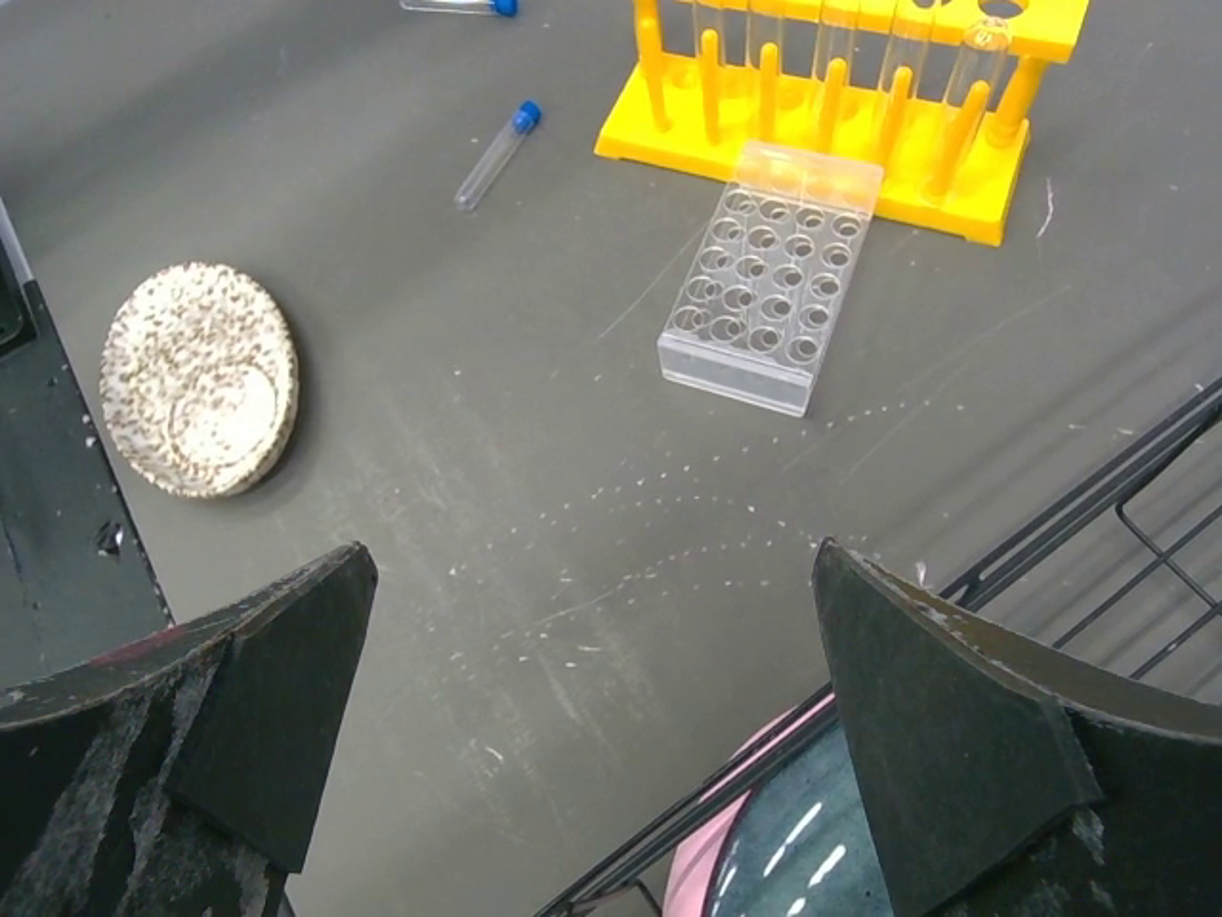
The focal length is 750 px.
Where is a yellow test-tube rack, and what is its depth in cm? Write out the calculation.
Pixel: (684, 115)
Edge pixels: (637, 31), (1026, 119)
Size in pixels = sqrt((1026 - 637)^2 + (119 - 31)^2) = 399 px
Actual size: about 21.1 cm
Distance from the camera = focal length * actual size / size in pixels = 750 * 21.1 / 399 = 39.7 cm
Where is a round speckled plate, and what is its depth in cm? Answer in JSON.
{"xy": [197, 358], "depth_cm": 43.5}
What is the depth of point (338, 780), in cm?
34.0
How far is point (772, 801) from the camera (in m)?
0.26
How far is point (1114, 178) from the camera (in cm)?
40.2
